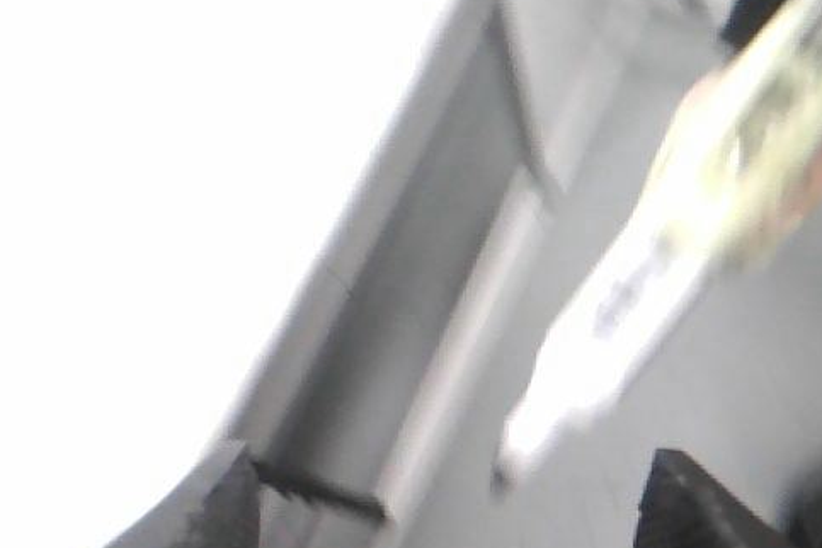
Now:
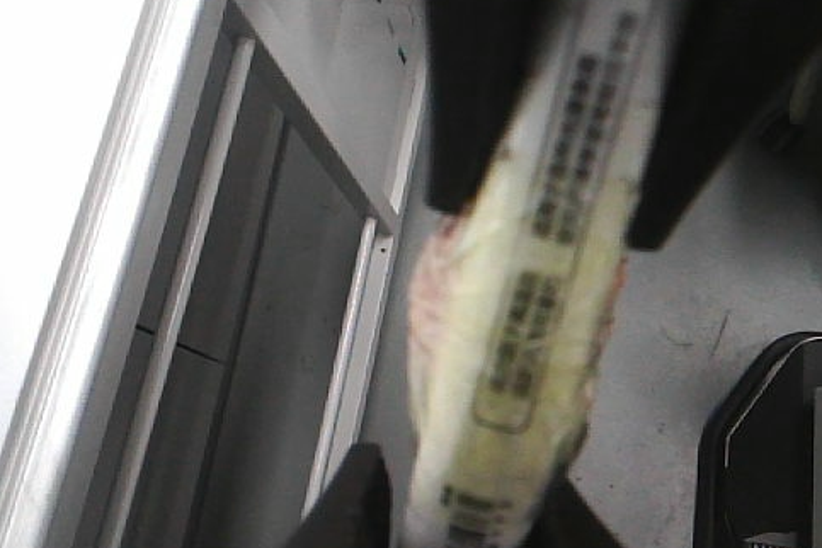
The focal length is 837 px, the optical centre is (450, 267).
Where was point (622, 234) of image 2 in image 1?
moved
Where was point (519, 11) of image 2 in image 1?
moved
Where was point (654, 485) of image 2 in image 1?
hidden
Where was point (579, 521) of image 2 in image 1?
on the gripper
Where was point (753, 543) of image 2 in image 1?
out of view
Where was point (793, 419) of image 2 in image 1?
out of view
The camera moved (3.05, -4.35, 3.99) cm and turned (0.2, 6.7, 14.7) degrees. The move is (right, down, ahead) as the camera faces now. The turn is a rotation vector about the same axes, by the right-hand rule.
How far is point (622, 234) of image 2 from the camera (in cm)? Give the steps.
Match in image 1: it moved, so can't triangulate
Depth ≈ 7.3 cm
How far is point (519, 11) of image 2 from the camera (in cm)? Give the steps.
Match in image 1: it moved, so can't triangulate
Depth ≈ 6.6 cm
